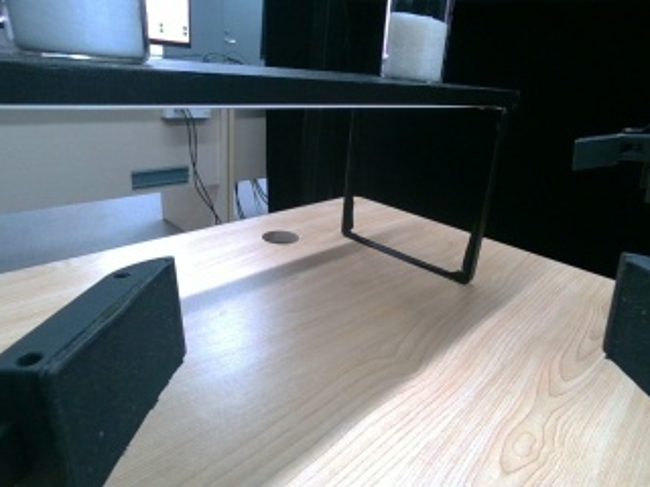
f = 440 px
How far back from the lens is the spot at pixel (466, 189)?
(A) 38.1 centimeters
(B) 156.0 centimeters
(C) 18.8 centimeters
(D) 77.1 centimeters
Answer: (B) 156.0 centimeters
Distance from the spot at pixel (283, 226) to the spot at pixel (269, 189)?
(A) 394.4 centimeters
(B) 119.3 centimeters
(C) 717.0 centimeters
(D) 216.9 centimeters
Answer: (B) 119.3 centimeters
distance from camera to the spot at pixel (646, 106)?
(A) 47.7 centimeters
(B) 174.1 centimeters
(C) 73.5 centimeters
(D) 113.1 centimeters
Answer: (D) 113.1 centimeters
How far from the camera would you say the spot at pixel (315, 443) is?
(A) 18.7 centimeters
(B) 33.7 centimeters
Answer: (B) 33.7 centimeters
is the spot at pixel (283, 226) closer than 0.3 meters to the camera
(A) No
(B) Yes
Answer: (A) No
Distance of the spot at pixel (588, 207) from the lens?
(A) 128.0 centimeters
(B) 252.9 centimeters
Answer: (A) 128.0 centimeters
